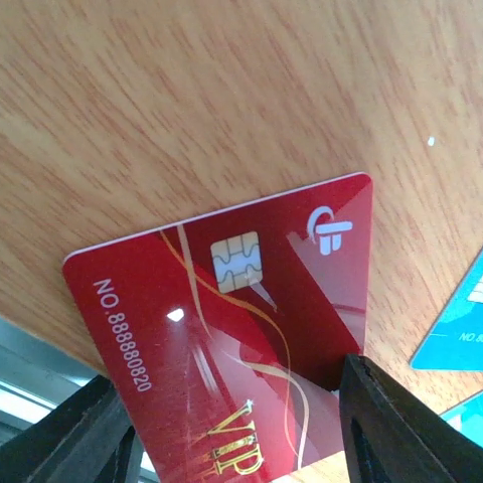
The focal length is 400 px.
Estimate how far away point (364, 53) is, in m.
0.059
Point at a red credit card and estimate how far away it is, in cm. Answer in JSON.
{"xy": [224, 322], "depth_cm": 7.3}
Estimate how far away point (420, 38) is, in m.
0.060
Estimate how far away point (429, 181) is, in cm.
7.5
